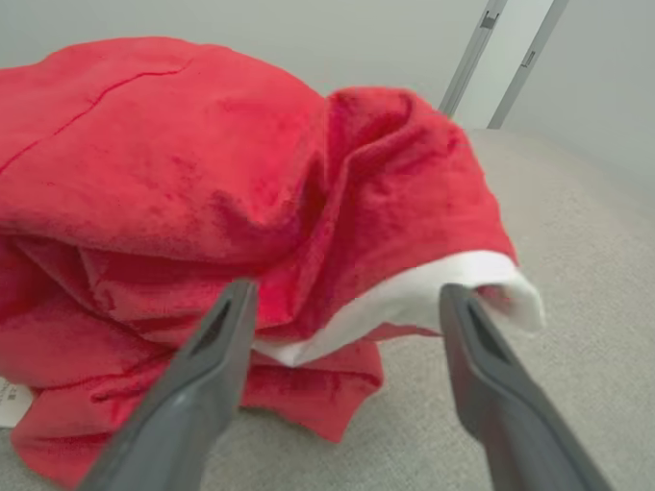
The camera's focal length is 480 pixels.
The point at x=404, y=452 appears at a camera distance of 19.4cm.
From the viewpoint of this photo, the point at x=476, y=52 is 110.2cm away.
The Euclidean distance from the point at x=523, y=30 to the point at x=476, y=52 measures 11.5cm.
